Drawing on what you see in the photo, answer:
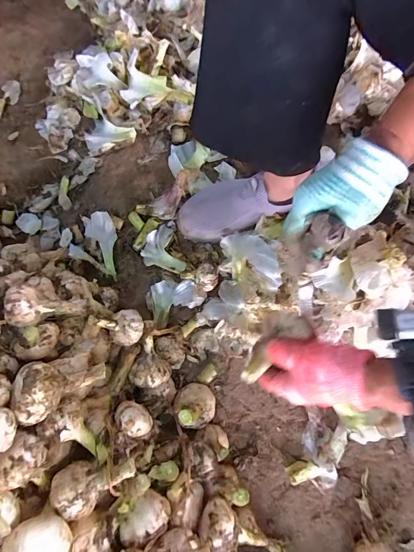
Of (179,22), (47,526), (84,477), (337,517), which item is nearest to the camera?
(47,526)

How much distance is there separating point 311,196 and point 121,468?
1.046 feet

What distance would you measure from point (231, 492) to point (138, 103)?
0.593 m

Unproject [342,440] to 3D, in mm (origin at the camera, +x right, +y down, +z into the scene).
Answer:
(189, 228, 431)

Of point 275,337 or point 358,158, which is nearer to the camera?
point 358,158

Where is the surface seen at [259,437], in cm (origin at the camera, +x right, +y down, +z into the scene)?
(7.8, 23.8, 45.7)

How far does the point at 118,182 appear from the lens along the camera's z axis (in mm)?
546

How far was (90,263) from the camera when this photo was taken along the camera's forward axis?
502mm

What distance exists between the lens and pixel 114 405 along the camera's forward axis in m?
0.385

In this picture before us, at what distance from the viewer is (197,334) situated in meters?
0.476

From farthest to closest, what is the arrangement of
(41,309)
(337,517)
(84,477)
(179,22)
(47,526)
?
(179,22)
(337,517)
(41,309)
(84,477)
(47,526)

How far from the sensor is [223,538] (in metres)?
0.348

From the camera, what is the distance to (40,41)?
624 mm

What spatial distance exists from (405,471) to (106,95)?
0.745m

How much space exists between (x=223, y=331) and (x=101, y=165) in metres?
0.357

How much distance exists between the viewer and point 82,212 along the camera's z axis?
1.769 ft

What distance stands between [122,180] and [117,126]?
9.4 centimetres

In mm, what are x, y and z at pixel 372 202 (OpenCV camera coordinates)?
(130, -58, 245)

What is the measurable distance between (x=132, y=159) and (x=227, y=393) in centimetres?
43.0

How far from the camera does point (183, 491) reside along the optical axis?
1.177 feet

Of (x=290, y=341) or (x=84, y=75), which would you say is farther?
(x=84, y=75)

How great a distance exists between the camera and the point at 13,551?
0.866 feet

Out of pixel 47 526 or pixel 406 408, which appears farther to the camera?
pixel 47 526
